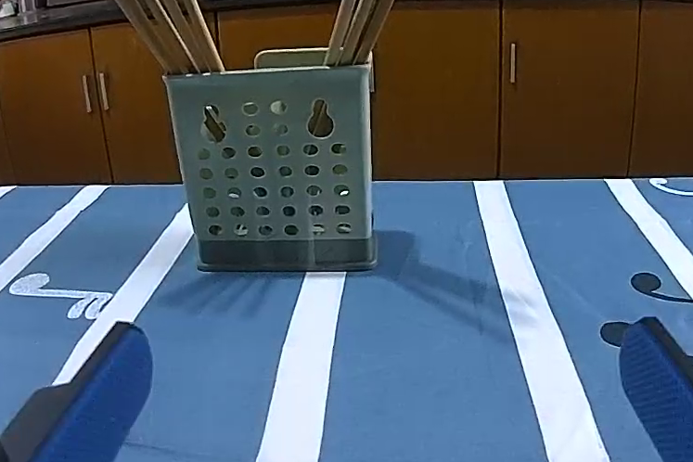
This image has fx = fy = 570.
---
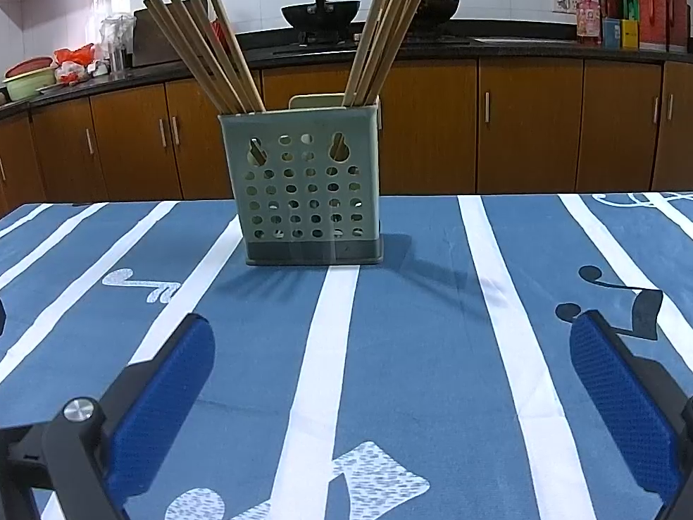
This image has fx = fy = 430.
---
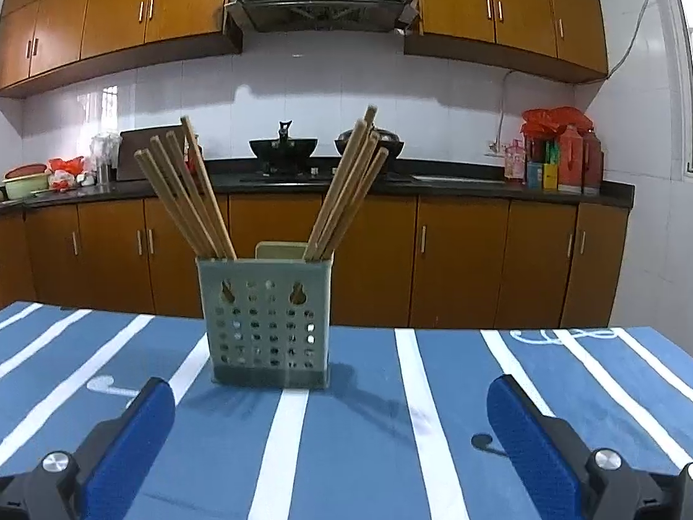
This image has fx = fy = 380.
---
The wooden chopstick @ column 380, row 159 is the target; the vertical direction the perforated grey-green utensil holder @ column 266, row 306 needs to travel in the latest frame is up.
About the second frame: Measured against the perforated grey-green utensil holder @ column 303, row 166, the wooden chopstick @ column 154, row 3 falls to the left in the image.
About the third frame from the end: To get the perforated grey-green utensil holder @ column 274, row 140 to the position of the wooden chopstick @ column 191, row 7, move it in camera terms 4.3 centimetres to the left, 7.7 centimetres up and 4.7 centimetres back.
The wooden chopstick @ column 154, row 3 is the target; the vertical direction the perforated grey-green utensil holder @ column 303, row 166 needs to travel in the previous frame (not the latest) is up.
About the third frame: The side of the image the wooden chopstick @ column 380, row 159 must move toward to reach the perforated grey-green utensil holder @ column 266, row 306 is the left.
